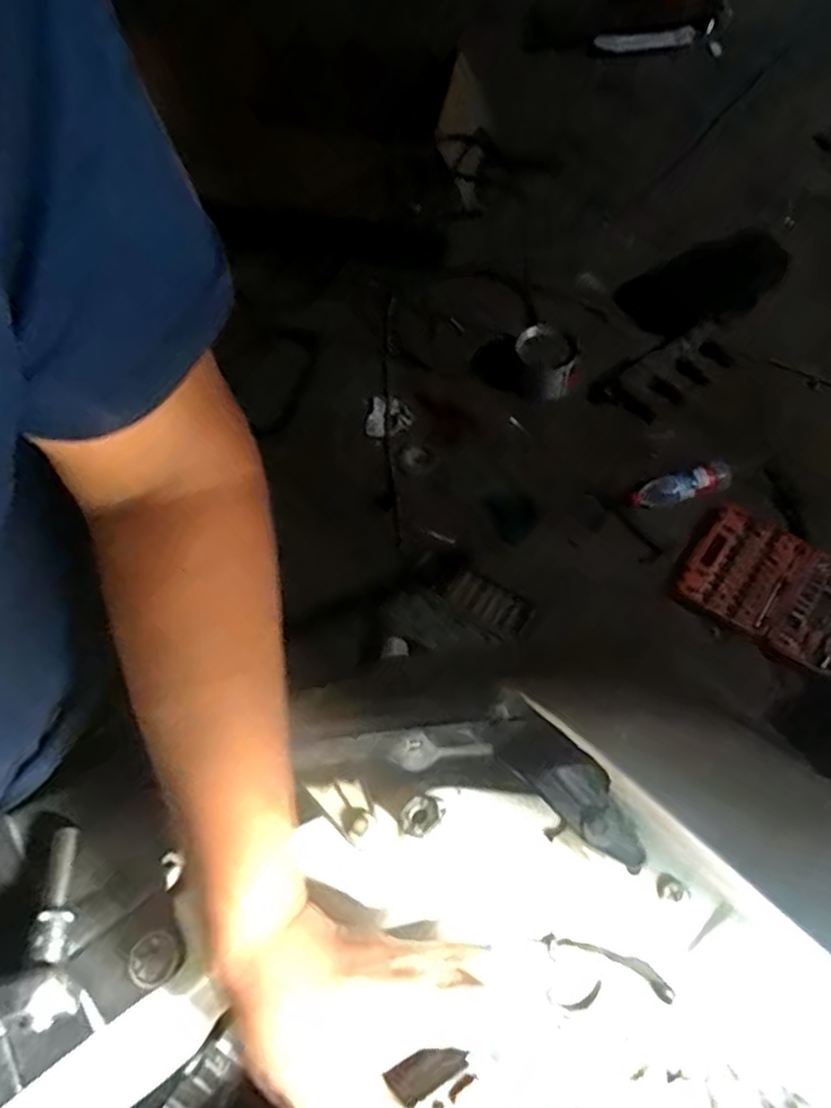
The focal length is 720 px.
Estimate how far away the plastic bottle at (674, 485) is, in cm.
158.4
